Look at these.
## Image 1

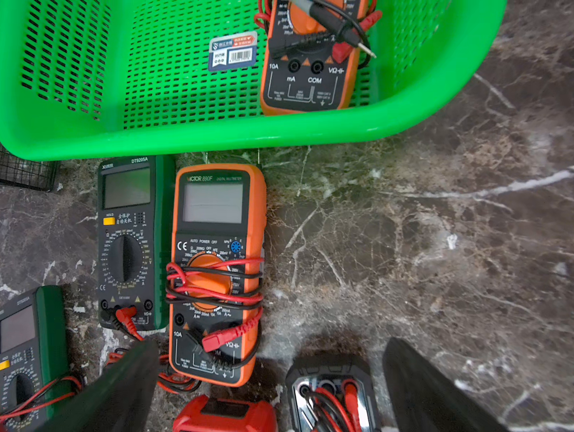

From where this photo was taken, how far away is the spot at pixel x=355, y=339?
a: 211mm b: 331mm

a

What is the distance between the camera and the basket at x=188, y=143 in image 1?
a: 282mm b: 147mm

b

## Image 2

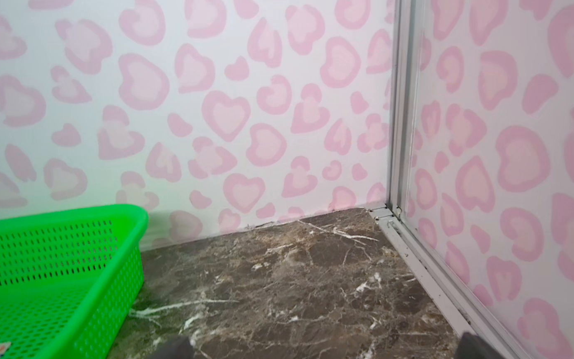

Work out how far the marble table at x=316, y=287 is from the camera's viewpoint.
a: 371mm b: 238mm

a

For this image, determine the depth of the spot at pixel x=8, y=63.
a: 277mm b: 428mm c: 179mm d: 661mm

b

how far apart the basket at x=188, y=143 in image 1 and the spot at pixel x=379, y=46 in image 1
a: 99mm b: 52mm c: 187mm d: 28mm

c

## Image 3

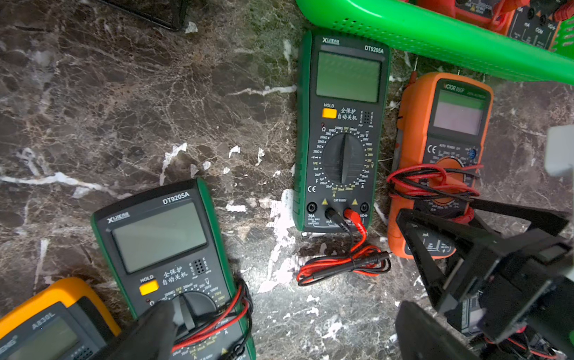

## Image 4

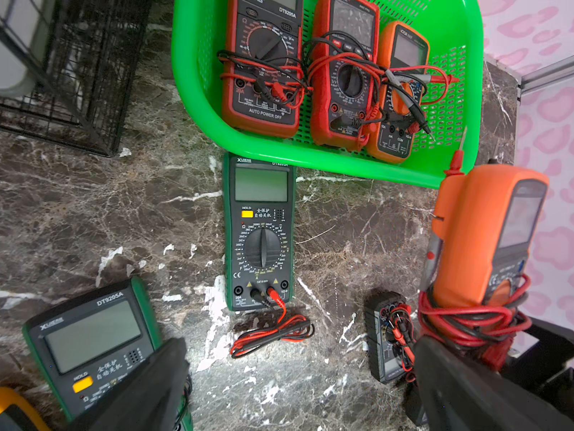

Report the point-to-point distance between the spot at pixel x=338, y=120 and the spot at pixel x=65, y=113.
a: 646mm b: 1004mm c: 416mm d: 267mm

d

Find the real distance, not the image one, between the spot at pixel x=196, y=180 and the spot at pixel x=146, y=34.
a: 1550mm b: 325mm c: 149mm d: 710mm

c

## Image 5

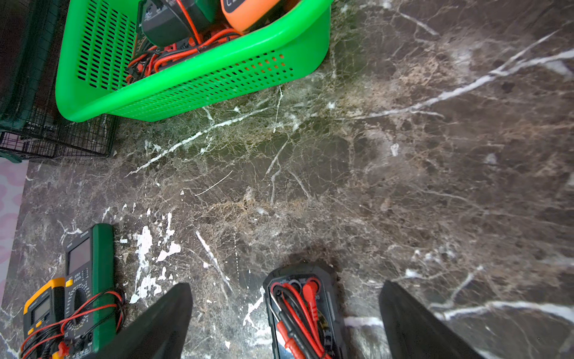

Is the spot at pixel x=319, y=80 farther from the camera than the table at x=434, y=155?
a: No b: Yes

b

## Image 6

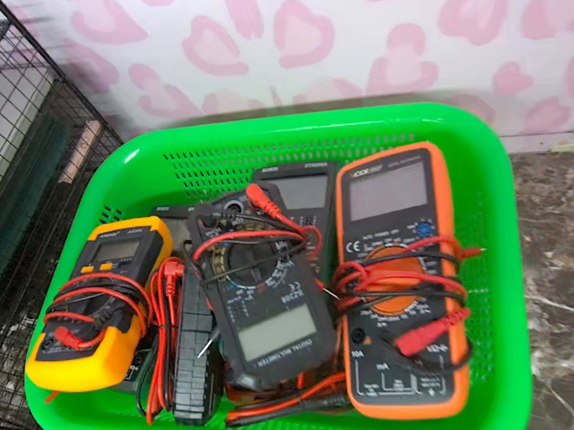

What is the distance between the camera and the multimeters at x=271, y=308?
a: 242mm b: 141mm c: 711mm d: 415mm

a

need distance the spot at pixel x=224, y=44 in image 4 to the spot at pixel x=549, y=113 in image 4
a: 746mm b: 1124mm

a

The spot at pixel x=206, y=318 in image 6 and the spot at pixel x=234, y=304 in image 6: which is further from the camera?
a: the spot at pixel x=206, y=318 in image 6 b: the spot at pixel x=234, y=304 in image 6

a

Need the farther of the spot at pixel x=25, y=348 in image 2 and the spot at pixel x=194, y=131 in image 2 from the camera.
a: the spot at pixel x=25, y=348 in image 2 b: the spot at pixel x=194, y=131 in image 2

b

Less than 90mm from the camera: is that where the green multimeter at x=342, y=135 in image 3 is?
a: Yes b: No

b

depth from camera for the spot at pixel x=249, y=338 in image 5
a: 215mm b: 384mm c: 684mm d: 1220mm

a

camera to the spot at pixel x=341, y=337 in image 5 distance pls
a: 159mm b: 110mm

a

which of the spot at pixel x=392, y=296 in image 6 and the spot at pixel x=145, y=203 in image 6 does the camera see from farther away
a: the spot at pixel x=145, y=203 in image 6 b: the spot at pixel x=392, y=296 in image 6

a

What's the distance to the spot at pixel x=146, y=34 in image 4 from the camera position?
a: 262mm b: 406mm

a

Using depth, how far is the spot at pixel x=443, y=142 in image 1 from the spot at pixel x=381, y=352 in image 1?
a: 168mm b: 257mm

a

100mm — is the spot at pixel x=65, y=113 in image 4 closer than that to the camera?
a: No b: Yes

a

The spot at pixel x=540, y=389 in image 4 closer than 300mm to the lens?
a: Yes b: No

a

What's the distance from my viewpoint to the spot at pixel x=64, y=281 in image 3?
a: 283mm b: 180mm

b

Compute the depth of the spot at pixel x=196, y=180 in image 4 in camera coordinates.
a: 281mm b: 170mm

a

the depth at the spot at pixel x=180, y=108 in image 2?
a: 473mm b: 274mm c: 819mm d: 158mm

a

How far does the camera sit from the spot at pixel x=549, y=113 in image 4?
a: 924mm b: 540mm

b

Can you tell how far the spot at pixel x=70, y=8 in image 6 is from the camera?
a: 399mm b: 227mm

a

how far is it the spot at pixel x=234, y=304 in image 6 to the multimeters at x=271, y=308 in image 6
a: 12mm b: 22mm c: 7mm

b

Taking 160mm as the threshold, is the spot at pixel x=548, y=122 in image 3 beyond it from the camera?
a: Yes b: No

a

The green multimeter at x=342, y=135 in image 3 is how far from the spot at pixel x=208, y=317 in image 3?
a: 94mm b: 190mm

b

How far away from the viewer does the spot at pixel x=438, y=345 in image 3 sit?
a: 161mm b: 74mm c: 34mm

b

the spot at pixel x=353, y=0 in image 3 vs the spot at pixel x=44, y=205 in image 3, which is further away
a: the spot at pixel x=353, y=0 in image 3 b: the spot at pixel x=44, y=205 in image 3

b

